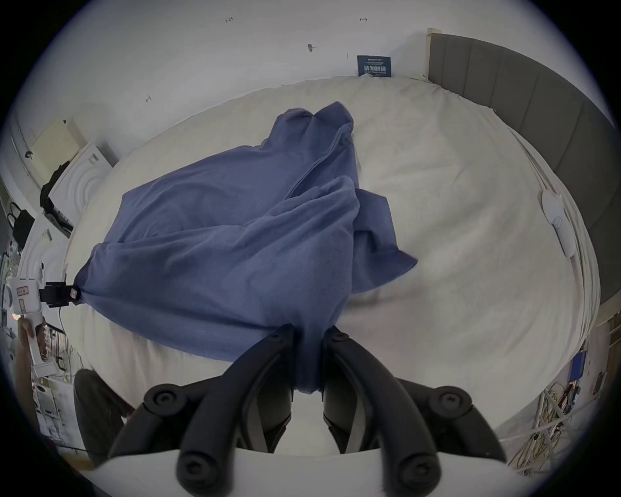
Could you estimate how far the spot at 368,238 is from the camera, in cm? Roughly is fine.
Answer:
17 centimeters
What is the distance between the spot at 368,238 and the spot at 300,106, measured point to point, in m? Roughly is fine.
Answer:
0.43 meters
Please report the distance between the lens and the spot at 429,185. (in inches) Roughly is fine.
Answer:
8 inches
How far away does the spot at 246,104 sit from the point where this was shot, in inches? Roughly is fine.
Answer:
20 inches
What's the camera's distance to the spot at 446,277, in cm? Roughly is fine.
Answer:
15 centimeters
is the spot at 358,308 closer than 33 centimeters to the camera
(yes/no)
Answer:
yes
